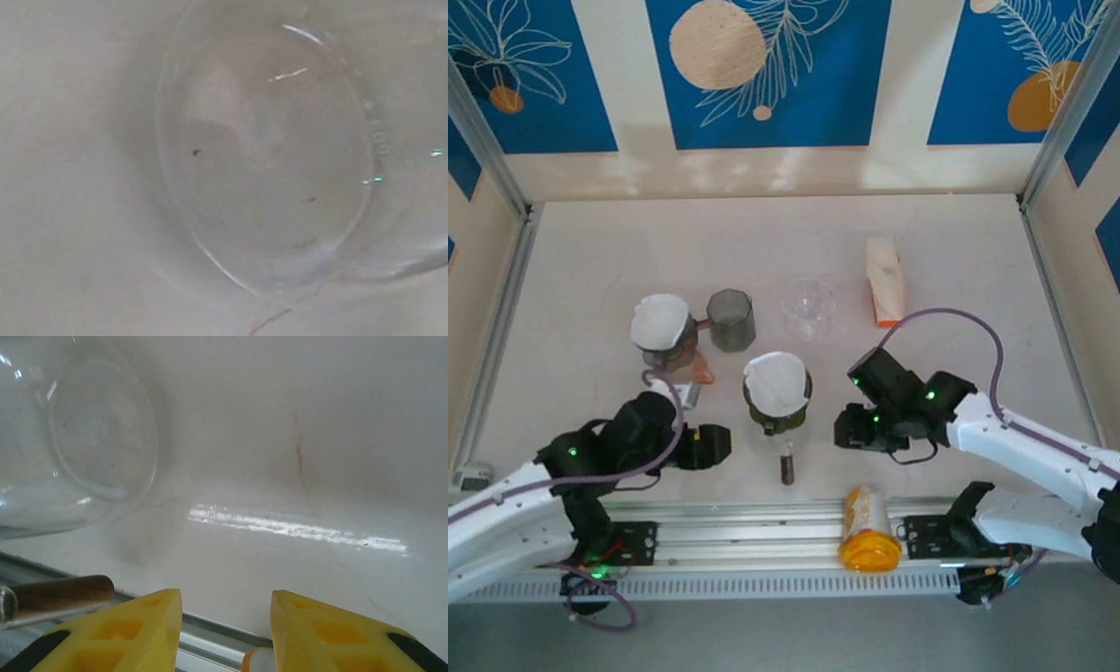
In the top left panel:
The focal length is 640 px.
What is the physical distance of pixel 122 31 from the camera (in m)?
0.200

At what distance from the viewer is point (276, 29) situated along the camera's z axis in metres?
0.234

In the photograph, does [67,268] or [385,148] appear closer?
[67,268]

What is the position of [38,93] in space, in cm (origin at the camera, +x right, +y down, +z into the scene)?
(-5.2, -2.1, 18.3)

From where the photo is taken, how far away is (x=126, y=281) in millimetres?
187

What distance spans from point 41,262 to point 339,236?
0.360 ft

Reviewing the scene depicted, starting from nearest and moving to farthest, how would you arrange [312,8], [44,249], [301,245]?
[44,249]
[301,245]
[312,8]

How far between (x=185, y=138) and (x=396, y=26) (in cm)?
11.6

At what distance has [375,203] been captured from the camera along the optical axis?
0.245 metres

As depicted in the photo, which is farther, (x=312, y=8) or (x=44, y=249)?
(x=312, y=8)

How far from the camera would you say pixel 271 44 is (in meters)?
0.232

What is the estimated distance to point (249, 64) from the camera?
224 mm

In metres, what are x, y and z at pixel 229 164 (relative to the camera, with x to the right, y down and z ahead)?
(0.002, -0.001, 0.213)

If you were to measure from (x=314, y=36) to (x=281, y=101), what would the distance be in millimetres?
32

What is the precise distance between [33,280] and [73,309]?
14mm

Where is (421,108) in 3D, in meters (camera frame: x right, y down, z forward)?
(0.083, -0.025, 0.268)

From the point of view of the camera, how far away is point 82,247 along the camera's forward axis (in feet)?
0.595

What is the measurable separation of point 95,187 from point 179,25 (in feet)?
0.204

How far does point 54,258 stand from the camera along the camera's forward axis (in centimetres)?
17.7

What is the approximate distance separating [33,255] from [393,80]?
16.2 cm

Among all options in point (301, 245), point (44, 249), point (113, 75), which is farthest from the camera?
point (301, 245)

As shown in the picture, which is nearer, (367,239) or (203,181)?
(203,181)

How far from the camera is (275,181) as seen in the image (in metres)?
0.222
